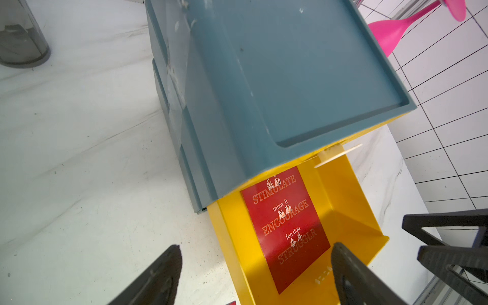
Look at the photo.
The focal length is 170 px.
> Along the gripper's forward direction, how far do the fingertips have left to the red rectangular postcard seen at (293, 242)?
About 3.4 inches.
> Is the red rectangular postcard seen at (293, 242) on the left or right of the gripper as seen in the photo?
Pretty sure it's right.
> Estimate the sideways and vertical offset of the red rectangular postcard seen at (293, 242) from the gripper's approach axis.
It's 2.1 inches right and 4.3 inches down.
